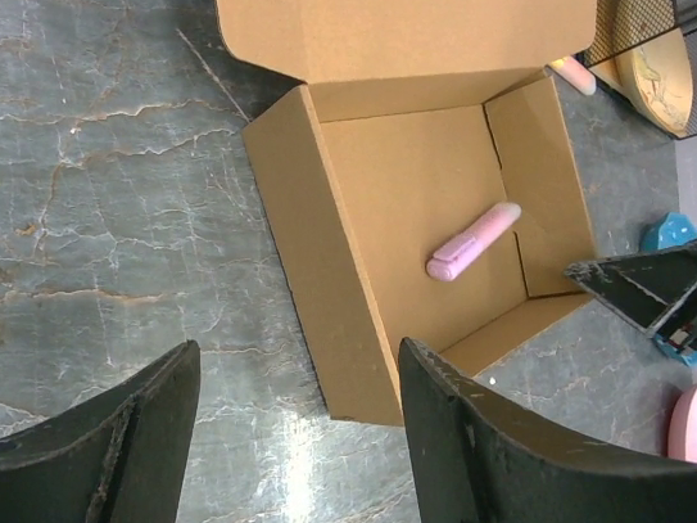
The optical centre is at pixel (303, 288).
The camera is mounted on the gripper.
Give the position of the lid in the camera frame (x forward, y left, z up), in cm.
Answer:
[24.2, -0.6, 12.5]
